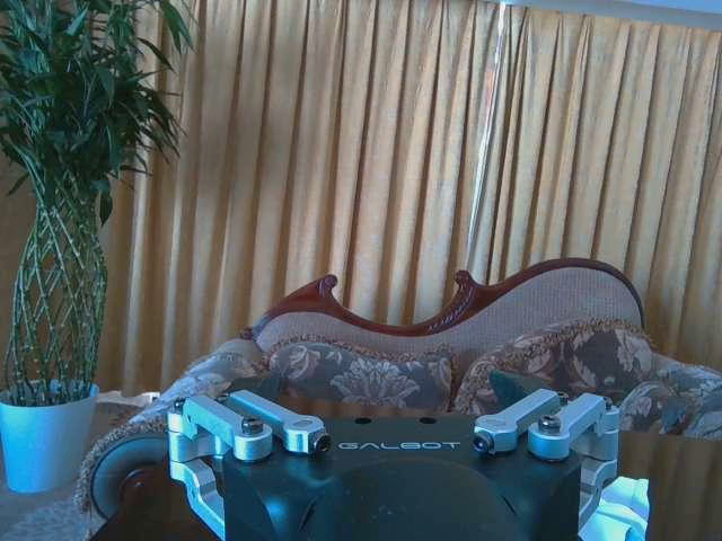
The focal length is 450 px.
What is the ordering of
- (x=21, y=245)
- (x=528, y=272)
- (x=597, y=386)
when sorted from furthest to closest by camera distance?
(x=21, y=245)
(x=528, y=272)
(x=597, y=386)

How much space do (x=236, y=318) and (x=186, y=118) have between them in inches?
42.39

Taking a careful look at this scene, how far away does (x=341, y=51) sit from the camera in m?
2.298

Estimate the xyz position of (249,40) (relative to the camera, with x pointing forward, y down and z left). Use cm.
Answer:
(227.4, -121.9, 58.0)

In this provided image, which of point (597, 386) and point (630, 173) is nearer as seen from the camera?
point (597, 386)

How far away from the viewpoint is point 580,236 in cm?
245.1

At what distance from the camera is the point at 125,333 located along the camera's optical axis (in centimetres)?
234.5

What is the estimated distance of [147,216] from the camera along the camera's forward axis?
7.585 feet

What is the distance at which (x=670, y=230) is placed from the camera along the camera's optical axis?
8.051 ft

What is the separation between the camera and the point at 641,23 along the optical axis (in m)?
2.357

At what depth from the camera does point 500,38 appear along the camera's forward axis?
2.318 m

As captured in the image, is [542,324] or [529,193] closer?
[542,324]

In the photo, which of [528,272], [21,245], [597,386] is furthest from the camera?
[21,245]

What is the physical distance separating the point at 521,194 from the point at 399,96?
84.0 cm

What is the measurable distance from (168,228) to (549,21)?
2.298 meters

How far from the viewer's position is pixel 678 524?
0.453 metres

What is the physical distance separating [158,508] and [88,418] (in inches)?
66.64

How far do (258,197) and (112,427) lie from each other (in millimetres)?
1334

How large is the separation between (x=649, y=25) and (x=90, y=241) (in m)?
2.932

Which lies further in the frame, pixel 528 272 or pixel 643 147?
pixel 643 147

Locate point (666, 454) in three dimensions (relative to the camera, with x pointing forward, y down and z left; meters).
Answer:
(0.610, 0.247, -0.421)

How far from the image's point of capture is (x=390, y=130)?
2.332m

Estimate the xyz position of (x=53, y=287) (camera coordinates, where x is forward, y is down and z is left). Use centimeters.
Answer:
(164.2, 4.3, 115.0)
